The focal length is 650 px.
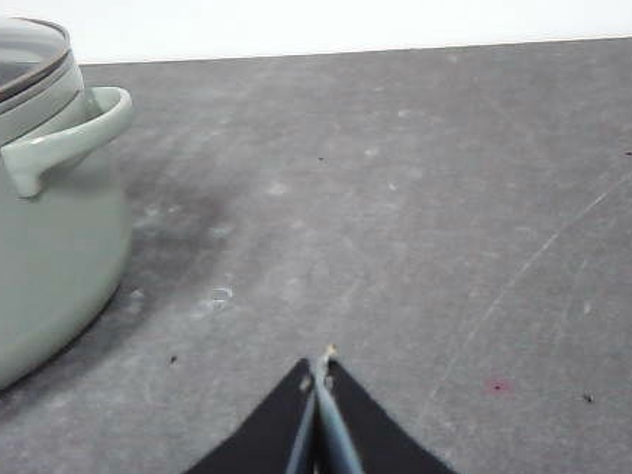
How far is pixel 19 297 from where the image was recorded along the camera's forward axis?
289 millimetres

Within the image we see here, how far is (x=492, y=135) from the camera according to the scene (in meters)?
0.52

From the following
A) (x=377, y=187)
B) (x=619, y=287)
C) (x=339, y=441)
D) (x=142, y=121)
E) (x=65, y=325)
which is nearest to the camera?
(x=339, y=441)

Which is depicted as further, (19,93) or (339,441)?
(19,93)

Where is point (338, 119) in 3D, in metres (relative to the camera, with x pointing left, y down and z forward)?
(-0.020, -0.104, 0.580)

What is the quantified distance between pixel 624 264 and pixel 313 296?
169 millimetres

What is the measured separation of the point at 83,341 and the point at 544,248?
10.30 inches

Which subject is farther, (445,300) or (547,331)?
(445,300)

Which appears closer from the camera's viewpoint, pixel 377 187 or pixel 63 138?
pixel 63 138

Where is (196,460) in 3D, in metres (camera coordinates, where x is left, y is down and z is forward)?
(0.050, 0.094, 0.273)

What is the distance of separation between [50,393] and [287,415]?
253mm

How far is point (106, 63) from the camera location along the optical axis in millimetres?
826

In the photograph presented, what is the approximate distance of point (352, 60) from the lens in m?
0.72

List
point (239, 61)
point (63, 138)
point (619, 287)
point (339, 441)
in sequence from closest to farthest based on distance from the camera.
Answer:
point (339, 441), point (63, 138), point (619, 287), point (239, 61)

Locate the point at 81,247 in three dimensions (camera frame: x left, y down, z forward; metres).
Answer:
(0.113, 0.005, 0.317)

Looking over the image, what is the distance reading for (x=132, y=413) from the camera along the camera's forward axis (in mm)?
299

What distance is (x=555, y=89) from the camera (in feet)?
1.92

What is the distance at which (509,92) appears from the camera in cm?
59.0

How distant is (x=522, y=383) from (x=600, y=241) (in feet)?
0.42

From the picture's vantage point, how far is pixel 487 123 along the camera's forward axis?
0.54m

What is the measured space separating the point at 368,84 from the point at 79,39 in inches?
15.54

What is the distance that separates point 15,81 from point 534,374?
10.31 inches

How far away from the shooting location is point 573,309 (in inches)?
12.91
